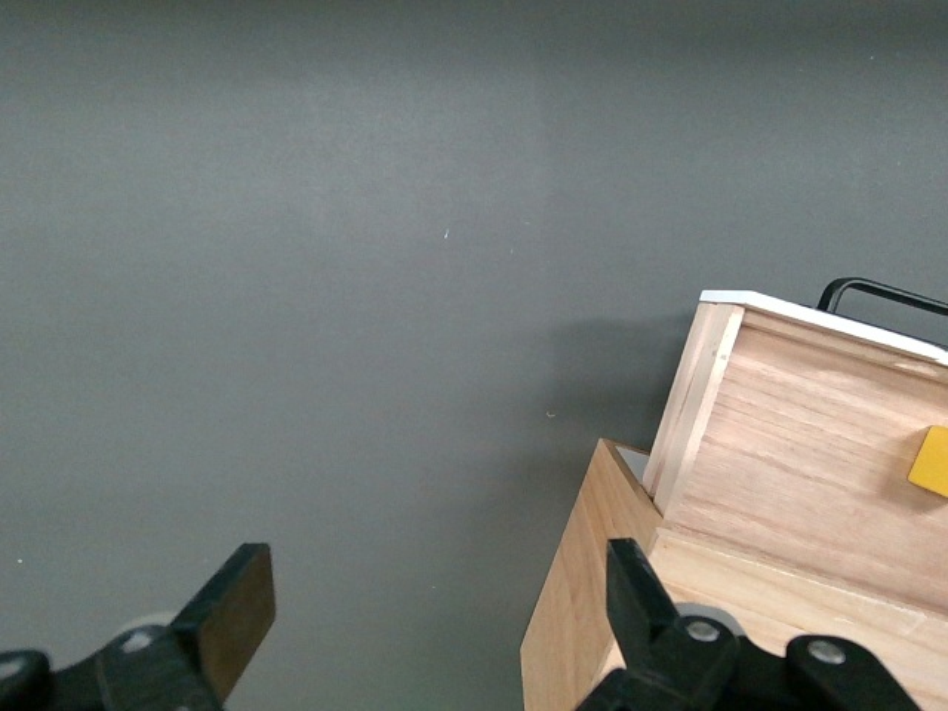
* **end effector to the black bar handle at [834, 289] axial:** 25.7 cm
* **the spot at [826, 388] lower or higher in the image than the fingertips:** Higher
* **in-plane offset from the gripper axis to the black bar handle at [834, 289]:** Right: 26.7 cm; up: 9.2 cm
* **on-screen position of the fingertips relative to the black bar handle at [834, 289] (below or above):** Below
